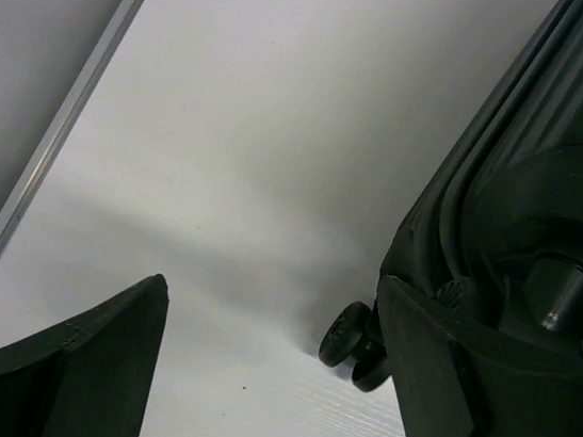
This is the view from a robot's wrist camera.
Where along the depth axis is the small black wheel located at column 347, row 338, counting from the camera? 28.1 centimetres
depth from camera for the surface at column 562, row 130 15.5 centimetres
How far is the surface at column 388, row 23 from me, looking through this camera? 37.9 centimetres
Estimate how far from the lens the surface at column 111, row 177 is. 33.5 centimetres
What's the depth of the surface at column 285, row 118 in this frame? 35.5 centimetres
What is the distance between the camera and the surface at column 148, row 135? 34.3 centimetres
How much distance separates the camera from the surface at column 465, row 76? 37.5 centimetres
